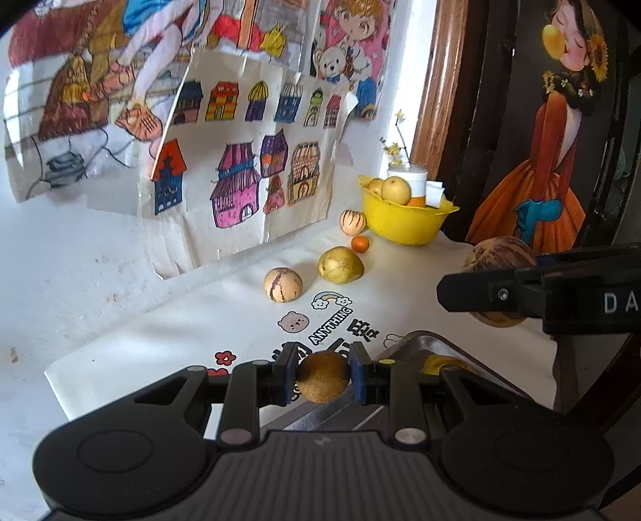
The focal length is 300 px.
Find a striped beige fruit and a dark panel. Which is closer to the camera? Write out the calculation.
Striped beige fruit: pixel (283, 284), depth ≈ 37.1 cm
Dark panel: pixel (540, 160), depth ≈ 75.8 cm
Comparison: 37.1 < 75.8
Closer to the camera: striped beige fruit
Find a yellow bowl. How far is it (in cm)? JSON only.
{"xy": [404, 224], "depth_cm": 54.2}
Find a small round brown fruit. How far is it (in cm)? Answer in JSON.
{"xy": [323, 382], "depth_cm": 13.2}
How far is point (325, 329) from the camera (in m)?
0.359
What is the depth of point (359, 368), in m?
0.110
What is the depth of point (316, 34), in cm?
33.6
